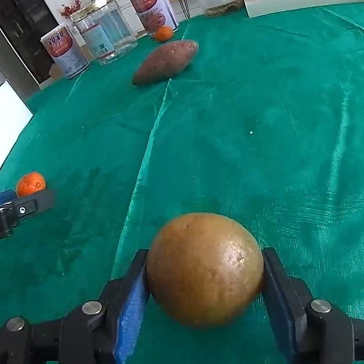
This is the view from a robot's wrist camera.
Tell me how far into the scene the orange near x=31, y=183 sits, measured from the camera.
Approx. 23.0 centimetres.
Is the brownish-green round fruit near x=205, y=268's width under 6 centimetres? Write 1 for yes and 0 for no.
1
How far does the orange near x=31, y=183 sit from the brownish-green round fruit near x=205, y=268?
Approx. 22.3 centimetres.
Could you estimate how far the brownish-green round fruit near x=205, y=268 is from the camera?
Approx. 9.3 centimetres.
